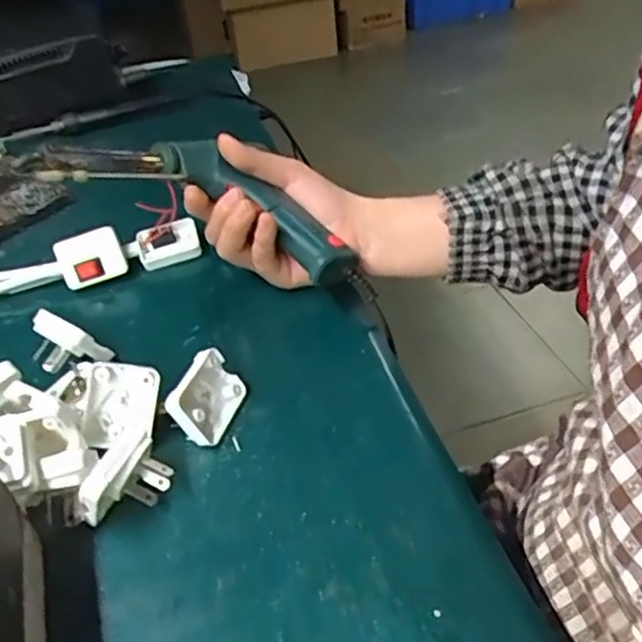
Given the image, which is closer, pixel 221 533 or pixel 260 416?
pixel 221 533

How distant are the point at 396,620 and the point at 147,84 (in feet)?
2.119

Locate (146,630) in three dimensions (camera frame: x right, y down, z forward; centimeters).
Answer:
(-8.0, 14.1, 30.9)

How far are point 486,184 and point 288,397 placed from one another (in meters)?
0.201

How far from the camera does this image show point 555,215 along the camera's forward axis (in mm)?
428

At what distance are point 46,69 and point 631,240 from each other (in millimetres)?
662

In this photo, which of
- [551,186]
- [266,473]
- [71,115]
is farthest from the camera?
[71,115]

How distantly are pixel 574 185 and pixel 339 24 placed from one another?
2.274 metres

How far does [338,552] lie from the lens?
1.074 ft

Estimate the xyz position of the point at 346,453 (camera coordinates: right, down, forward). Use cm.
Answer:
(1.4, 7.3, 37.3)

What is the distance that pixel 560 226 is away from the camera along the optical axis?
1.414 feet

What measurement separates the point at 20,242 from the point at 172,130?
0.239 meters

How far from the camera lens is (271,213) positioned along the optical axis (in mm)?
440

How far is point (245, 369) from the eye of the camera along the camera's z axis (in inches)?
17.13

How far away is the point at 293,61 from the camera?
98.16 inches

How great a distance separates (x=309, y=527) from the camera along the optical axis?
34.0cm

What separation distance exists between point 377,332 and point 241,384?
0.104m

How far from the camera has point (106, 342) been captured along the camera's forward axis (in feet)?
1.500

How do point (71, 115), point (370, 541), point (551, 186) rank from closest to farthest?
point (370, 541) < point (551, 186) < point (71, 115)

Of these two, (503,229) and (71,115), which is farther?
(71,115)

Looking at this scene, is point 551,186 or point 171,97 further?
point 171,97

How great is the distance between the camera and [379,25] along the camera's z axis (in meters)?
2.521

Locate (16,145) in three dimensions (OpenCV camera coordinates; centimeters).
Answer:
(-33.0, -19.1, 73.3)
